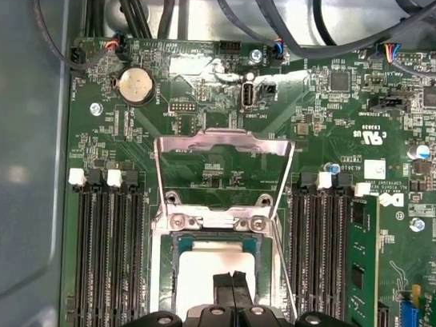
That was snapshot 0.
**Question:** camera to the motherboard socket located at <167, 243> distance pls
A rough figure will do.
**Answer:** 0.19m

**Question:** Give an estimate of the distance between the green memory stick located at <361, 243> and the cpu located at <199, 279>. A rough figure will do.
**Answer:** 0.09m

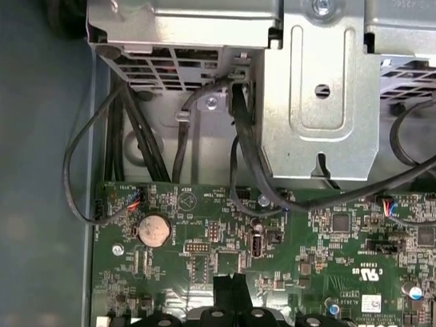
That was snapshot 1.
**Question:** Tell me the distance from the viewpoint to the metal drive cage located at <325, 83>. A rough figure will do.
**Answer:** 0.13m

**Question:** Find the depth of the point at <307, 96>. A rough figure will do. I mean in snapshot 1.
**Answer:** 0.13m

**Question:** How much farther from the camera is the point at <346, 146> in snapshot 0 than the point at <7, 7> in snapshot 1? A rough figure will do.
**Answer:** 0.08m

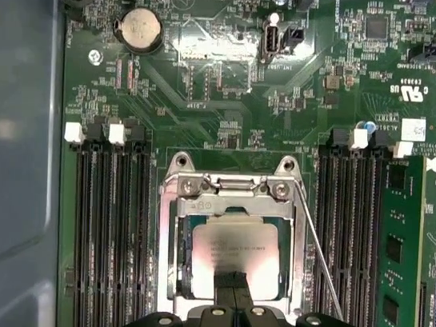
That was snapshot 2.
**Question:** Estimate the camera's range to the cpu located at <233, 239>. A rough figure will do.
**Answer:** 0.16m

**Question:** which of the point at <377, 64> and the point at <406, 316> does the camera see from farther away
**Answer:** The point at <377, 64>

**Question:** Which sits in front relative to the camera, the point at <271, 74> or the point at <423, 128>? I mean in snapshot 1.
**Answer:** The point at <271, 74>

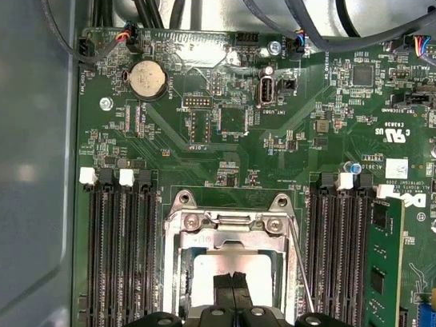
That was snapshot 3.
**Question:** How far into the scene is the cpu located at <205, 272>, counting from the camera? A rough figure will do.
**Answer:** 0.17m

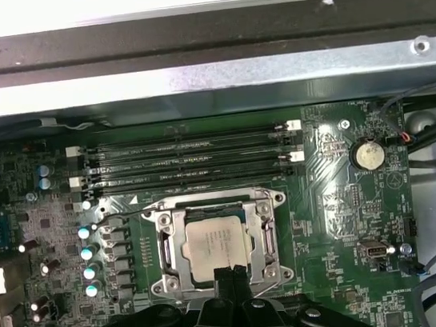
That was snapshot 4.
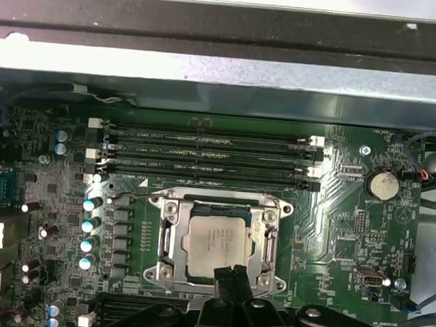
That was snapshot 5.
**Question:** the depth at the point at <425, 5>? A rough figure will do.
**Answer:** 0.24m

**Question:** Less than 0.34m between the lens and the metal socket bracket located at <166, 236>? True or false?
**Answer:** True

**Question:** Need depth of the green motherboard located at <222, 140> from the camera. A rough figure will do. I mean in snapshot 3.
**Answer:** 0.18m

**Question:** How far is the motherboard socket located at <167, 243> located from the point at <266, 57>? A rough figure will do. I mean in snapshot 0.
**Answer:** 0.13m

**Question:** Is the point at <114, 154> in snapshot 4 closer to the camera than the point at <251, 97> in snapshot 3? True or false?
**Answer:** False

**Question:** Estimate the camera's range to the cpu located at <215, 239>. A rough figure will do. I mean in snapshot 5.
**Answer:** 0.22m

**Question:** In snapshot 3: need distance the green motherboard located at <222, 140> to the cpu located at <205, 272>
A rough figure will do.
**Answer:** 0.07m

